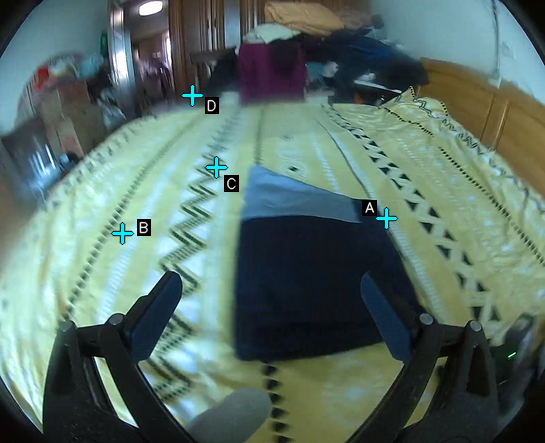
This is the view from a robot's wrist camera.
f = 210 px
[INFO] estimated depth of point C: 51.2 centimeters
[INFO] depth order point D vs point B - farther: point D
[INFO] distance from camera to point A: 37.9 centimeters
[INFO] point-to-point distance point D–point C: 153.5 centimeters
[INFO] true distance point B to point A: 52.5 centimeters
